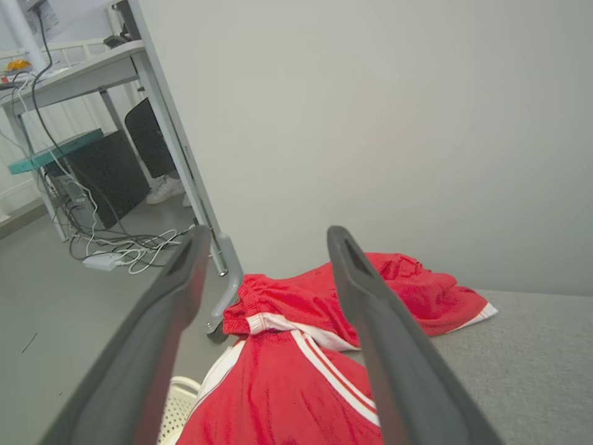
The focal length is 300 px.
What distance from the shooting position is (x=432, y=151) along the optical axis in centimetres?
56.0

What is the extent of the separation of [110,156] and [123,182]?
0.15 meters

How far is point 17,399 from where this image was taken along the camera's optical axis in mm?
820

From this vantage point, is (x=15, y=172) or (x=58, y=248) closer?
(x=15, y=172)

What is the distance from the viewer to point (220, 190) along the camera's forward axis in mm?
797

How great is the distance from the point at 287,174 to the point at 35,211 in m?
2.24

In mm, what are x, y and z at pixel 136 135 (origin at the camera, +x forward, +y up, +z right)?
(1501, 457, -833)

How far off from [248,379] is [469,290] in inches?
10.39

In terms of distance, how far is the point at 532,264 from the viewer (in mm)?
606

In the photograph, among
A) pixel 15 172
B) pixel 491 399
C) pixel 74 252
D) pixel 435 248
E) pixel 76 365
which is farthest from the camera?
pixel 74 252

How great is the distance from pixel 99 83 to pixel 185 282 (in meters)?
1.05

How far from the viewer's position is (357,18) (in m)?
0.49

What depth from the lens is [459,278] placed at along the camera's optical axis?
2.234 ft

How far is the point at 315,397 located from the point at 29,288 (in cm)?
165.9

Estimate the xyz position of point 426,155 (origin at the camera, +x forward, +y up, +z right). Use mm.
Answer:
(568, 124, 240)

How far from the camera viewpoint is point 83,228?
1563 millimetres

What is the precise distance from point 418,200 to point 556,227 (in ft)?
0.78

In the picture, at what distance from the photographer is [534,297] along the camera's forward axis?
363 mm

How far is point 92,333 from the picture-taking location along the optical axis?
1.00m

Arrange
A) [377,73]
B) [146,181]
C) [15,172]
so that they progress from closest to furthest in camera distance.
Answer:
[377,73]
[15,172]
[146,181]

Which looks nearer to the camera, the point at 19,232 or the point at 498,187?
the point at 498,187

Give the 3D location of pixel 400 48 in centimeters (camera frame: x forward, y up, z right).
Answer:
(49.1, 28.5, 17.0)

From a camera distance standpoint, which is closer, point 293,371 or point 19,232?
point 293,371
